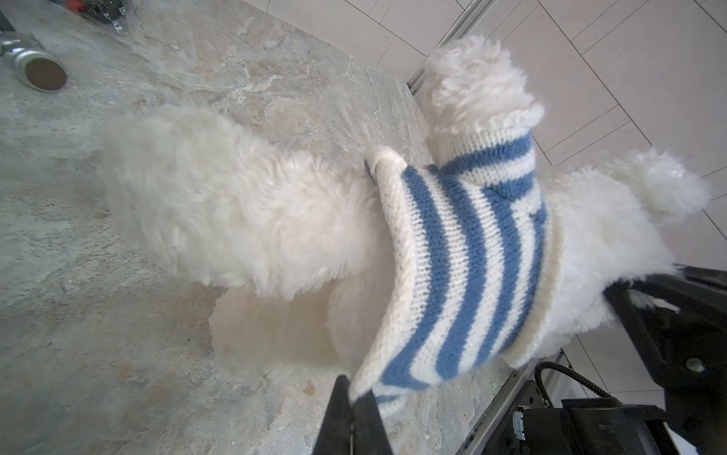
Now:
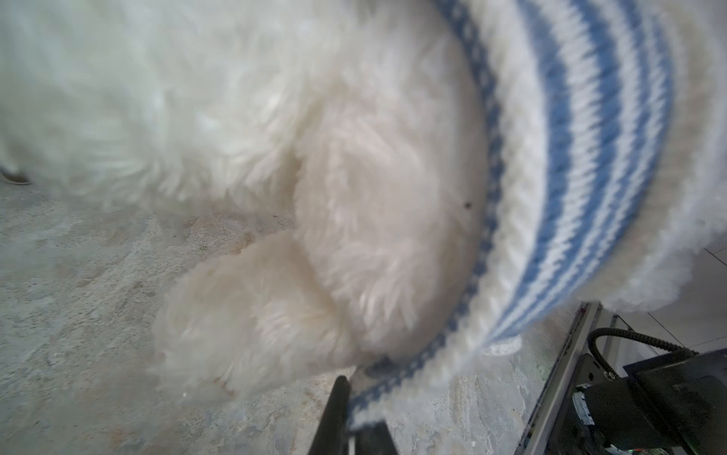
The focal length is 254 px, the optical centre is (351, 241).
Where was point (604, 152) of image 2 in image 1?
moved
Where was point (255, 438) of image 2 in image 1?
[247, 397]
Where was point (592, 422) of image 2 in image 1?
[523, 438]
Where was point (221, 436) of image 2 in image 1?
[218, 389]
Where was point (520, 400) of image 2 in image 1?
[471, 408]
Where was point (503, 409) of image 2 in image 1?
[456, 413]
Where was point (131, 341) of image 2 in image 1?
[144, 284]
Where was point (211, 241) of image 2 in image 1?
hidden
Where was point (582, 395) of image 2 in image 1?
[521, 414]
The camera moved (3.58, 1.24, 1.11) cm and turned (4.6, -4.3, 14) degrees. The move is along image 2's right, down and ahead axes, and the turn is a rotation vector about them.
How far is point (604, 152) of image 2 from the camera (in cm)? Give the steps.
In image 1: it moved, so can't triangulate
Estimated depth ≈ 4.7 cm
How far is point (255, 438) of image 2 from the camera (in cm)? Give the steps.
In image 1: (247, 397)
Lens distortion: small, but non-square pixels can throw off triangulation
Estimated depth ≈ 18.9 cm
